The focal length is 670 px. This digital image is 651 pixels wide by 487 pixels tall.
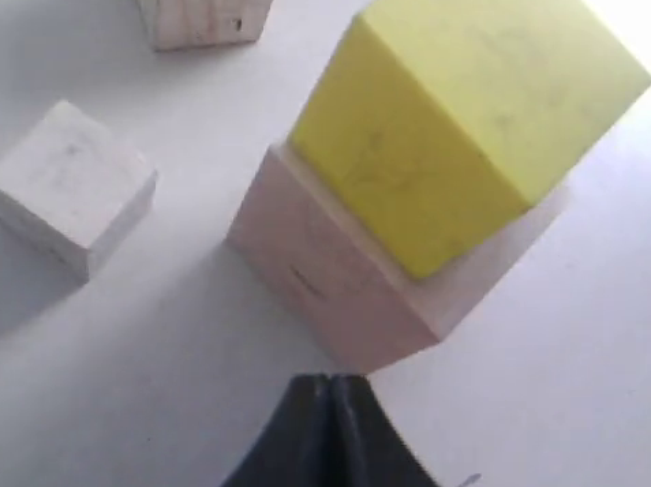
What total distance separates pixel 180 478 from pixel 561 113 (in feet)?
0.578

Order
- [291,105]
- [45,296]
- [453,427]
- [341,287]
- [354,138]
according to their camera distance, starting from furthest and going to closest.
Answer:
[291,105], [453,427], [45,296], [341,287], [354,138]

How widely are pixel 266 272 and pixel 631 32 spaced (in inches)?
10.81

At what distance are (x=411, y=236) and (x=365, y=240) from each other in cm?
1.8

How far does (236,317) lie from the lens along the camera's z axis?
0.872ft

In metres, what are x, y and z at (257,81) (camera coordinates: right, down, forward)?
(-0.031, -0.073, 0.304)

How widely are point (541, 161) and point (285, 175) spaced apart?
7.9cm

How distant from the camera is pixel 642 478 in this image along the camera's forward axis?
0.979ft

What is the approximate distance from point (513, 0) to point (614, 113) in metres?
0.037

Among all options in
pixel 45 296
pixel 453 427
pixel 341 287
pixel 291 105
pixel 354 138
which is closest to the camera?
pixel 354 138

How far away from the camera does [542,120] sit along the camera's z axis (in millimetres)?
159

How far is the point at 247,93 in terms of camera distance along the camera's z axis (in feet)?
0.986

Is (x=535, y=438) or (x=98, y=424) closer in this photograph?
(x=98, y=424)

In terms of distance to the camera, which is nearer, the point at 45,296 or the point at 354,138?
the point at 354,138

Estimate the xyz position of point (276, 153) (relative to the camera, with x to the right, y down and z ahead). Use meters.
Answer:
(-0.015, -0.027, 0.203)

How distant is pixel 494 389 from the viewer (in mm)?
291

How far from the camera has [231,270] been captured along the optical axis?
0.271 m

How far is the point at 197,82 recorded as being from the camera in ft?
0.966

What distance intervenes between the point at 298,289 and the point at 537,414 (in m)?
0.124

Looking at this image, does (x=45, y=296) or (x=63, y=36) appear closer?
(x=45, y=296)

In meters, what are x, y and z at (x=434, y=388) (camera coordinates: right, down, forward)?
(0.046, 0.061, 0.282)

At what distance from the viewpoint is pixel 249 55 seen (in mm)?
307

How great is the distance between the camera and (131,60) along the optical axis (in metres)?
0.288
